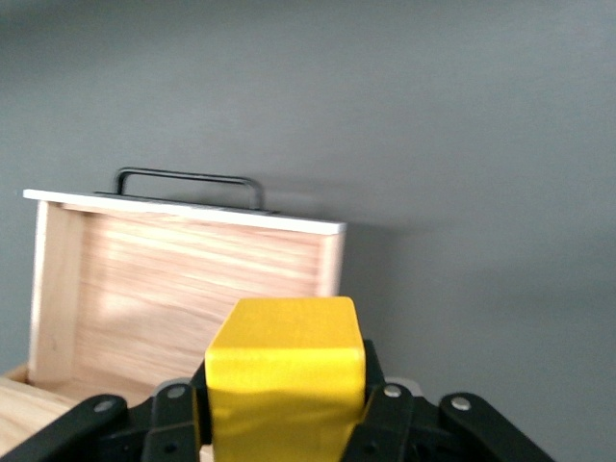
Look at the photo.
How far away from the viewer does the spot at pixel 279,197 sit (m)? Digits only.
0.494

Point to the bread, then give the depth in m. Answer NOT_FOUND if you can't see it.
NOT_FOUND

From where the camera sits, does the block lie nearer than the spot at pixel 320,151? Answer NOT_FOUND if you can't see it.
yes

Which one is more distant from the lens: the spot at pixel 5,117 or the spot at pixel 478,418?
spot at pixel 5,117

